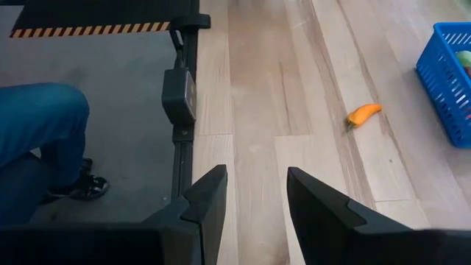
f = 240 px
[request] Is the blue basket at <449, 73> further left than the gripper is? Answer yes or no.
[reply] No
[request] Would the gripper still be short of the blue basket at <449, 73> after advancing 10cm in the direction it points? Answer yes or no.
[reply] Yes
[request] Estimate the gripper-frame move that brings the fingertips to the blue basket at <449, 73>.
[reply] Right by 22.5cm, up by 2.6cm and forward by 17.5cm
